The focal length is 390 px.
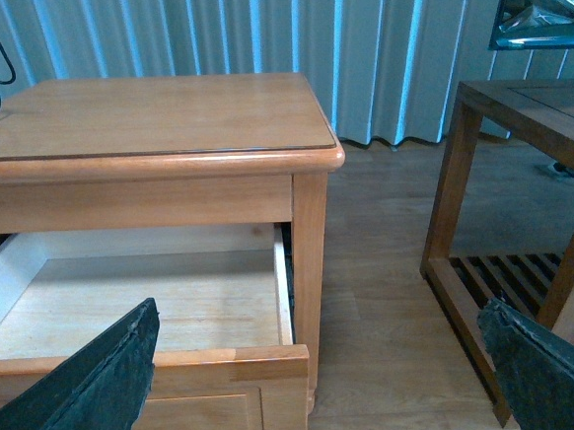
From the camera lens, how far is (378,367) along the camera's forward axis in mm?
748

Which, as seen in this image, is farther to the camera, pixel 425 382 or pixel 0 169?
pixel 425 382

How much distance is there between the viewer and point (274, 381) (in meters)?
0.305

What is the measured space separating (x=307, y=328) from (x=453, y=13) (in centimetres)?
135.0

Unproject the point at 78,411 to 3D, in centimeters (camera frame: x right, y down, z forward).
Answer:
(-3.6, 3.4, 6.6)

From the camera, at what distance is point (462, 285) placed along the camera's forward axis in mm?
866

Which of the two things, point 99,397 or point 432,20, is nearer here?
point 99,397

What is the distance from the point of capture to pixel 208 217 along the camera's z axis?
17.27 inches

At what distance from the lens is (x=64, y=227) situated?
1.420 feet

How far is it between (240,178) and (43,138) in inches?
9.14

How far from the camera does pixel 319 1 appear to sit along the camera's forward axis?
4.600ft

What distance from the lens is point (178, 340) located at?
439 millimetres

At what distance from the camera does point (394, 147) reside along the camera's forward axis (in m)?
1.683

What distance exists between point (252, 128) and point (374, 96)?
1274 mm

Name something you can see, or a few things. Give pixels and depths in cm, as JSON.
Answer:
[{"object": "drawer", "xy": [211, 372], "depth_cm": 29.4}, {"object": "darker wooden side table", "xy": [516, 107], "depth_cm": 60.5}]

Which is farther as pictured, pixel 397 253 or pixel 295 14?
pixel 295 14

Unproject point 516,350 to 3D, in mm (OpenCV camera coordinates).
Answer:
(50, 30, 86)

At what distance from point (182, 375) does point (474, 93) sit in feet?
2.232
